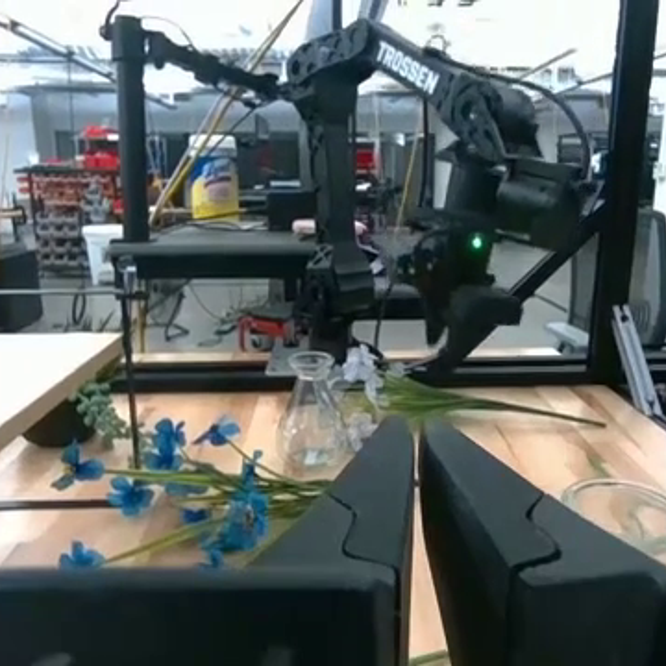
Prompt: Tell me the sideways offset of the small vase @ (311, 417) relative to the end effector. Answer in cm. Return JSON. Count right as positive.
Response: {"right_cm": -5.8}

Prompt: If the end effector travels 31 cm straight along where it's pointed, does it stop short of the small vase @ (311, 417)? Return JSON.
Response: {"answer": true}

